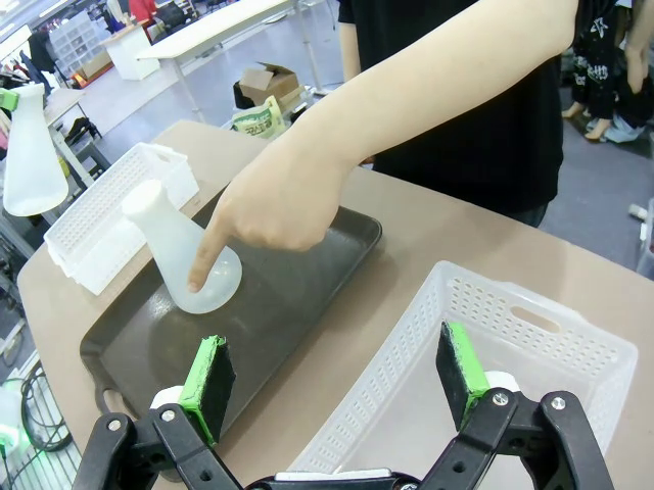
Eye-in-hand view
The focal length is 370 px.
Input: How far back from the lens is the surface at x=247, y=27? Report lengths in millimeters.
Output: 1609 millimeters
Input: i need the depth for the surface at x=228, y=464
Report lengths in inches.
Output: 13.1 inches
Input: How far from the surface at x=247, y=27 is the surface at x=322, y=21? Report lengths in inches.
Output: 110.0 inches
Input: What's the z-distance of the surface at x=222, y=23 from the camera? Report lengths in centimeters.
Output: 162.3 centimeters
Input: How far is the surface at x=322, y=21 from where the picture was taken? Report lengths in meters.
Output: 3.849 meters
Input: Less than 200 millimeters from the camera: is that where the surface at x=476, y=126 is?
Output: Nope
